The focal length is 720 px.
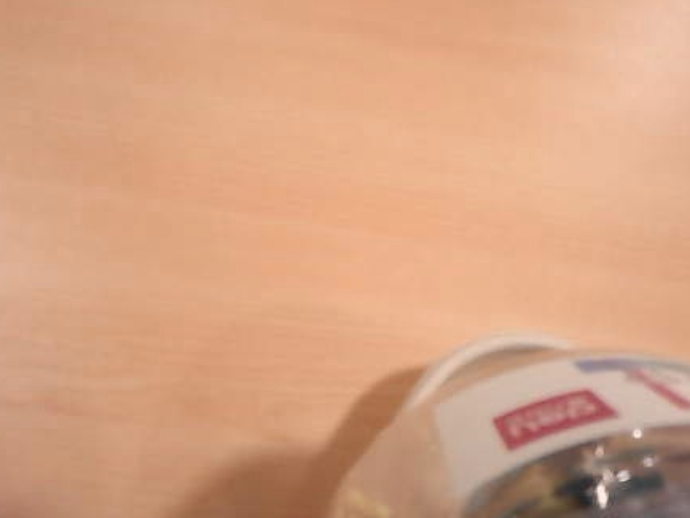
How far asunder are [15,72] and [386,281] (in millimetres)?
162

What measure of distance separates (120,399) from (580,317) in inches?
6.53

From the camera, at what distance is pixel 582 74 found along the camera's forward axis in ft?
1.011

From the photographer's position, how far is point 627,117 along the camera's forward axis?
302 mm

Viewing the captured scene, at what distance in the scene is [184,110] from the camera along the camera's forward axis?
0.934 ft

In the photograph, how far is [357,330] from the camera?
0.845 feet

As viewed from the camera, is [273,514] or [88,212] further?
[88,212]

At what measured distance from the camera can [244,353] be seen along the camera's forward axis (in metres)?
0.251

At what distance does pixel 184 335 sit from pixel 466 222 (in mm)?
113

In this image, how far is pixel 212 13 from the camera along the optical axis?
30.3 centimetres

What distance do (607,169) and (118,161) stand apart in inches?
7.54

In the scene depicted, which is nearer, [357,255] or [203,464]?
[203,464]

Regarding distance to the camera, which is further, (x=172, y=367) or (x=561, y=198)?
(x=561, y=198)

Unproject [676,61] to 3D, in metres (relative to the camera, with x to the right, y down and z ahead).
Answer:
(0.145, -0.087, 0.314)

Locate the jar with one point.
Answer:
(571, 483)

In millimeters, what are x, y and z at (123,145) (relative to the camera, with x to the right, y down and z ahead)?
(-83, -42, 277)

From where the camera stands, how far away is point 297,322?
0.843 ft

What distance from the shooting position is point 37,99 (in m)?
0.281
